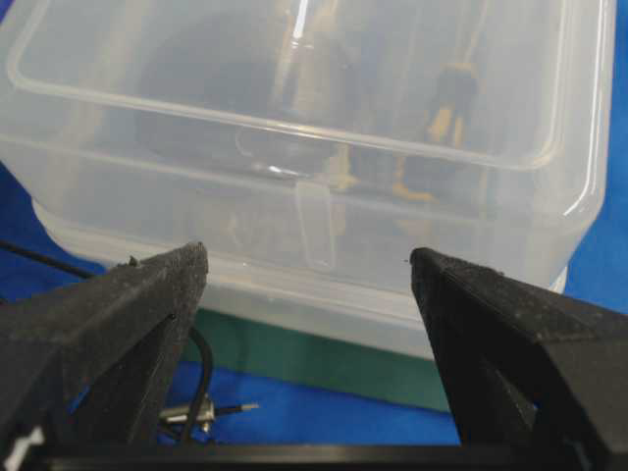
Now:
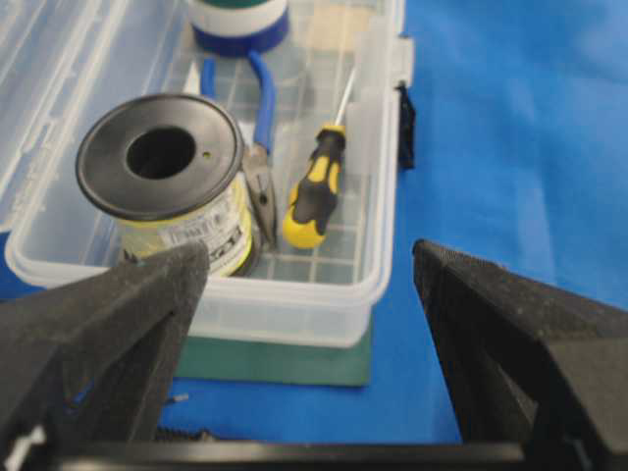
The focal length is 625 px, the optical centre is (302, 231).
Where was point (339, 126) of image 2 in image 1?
[468, 63]
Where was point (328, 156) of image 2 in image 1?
[451, 108]
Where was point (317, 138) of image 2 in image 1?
[438, 80]
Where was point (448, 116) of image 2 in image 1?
hidden
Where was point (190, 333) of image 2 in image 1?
[263, 319]
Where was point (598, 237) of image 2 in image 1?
out of view
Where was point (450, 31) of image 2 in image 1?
out of view
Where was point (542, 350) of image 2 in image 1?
on the gripper
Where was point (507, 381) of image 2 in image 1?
on the gripper
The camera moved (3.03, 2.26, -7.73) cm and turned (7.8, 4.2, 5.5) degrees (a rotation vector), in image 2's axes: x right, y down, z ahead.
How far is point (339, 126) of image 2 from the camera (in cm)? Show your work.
Match in image 1: (468, 63)
Lens distortion: small
Corrected for the turn = (468, 63) rotated by (-7.8, -4.2, -5.5) degrees = (404, 141)
Disparity in x = 404 - 339 = 65 px
Pixels from centre = 404 - 302 = 102 px
Depth = (focal length * move right - pixels from centre * move ahead) / disparity = (625 * 3.03 - 102 * (-7.73)) / 65 = (1893.75 - (-788.46)) / 65 = 2682.21 / 65 = 41.3 cm
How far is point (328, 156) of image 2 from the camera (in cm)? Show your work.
Match in image 1: (451, 108)
Lens distortion: small
Corrected for the turn = (451, 108) rotated by (-7.8, -4.2, -5.5) degrees = (393, 185)
Disparity in x = 393 - 328 = 65 px
Pixels from centre = 393 - 302 = 91 px
Depth = (focal length * move right - pixels from centre * move ahead) / disparity = (625 * 3.03 - 91 * (-7.73)) / 65 = (1893.75 - (-703.43)) / 65 = 2597.18 / 65 = 40.0 cm
